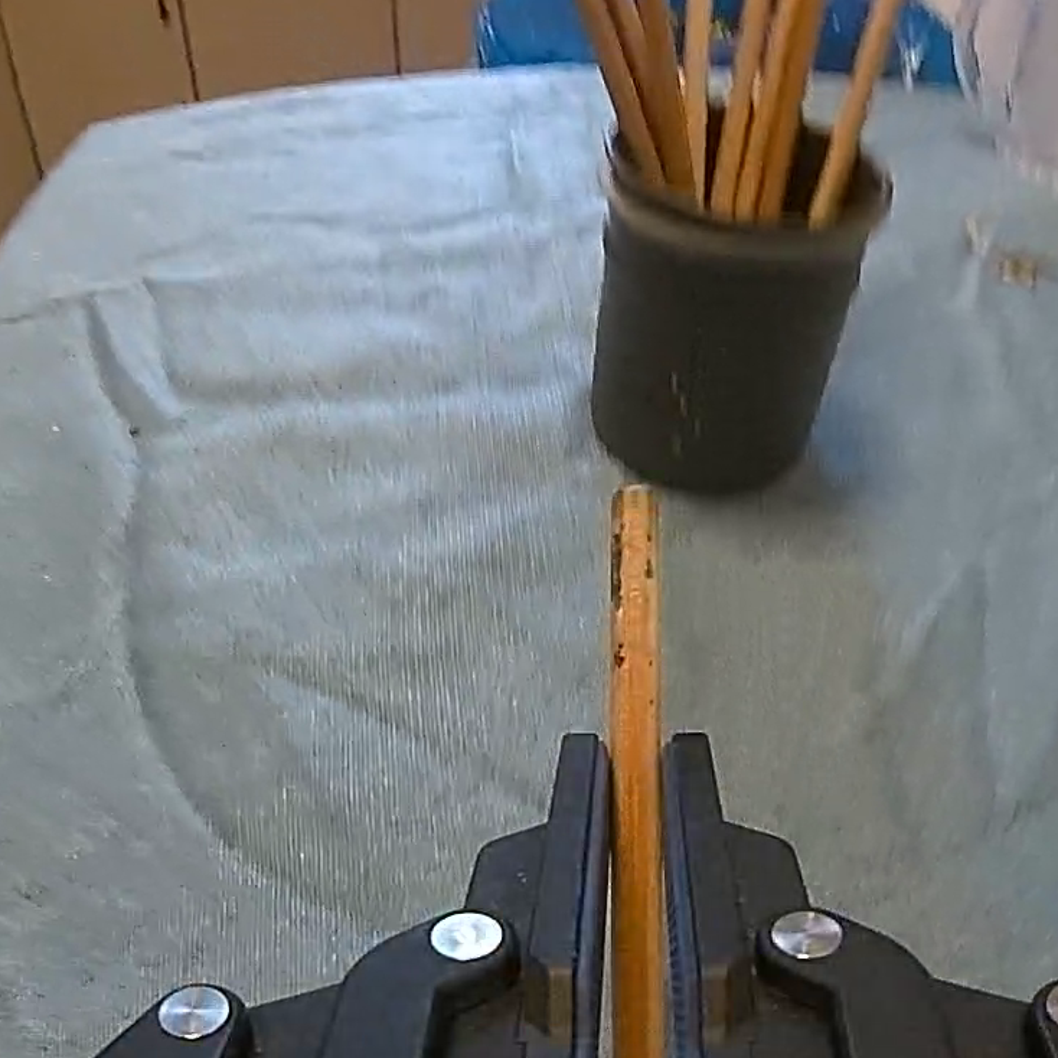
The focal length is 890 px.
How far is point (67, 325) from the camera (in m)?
0.321
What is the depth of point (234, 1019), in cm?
6.6
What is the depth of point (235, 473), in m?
0.271
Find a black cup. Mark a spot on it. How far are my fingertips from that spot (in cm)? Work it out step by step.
Where the fingertips would meet: pixel (635, 763), depth ≈ 13.1 cm
Black cup: pixel (717, 327), depth ≈ 23.3 cm
Ahead = object depth − fingertip depth = 23.3 − 13.1 = 10.2 cm
Right of the fingertips ≈ 2.2 cm
Down from the fingertips ≈ -8.9 cm
Distance = √(ahead² + right² + down²) = √(10.2² + 2.2² + (-8.9)²) = 13.7 cm
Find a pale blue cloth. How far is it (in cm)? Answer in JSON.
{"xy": [205, 614], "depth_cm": 23.4}
